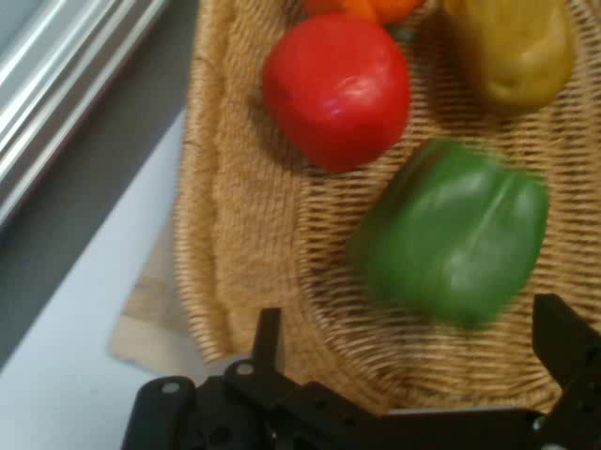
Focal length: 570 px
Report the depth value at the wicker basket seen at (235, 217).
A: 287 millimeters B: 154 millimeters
A: 287 millimeters

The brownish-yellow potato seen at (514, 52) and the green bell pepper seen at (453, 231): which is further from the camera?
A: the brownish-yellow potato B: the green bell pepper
A: the brownish-yellow potato

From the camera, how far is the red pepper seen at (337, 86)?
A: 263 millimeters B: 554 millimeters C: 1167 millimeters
A: 263 millimeters

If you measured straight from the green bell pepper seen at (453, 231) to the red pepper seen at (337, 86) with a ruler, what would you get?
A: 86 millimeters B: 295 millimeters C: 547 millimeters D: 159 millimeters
A: 86 millimeters

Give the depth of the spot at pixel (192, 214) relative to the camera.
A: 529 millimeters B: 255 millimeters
B: 255 millimeters

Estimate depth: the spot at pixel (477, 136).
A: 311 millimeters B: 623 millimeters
A: 311 millimeters

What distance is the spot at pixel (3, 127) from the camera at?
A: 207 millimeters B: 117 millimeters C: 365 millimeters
C: 365 millimeters

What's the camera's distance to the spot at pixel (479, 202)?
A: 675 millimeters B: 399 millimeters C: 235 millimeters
C: 235 millimeters

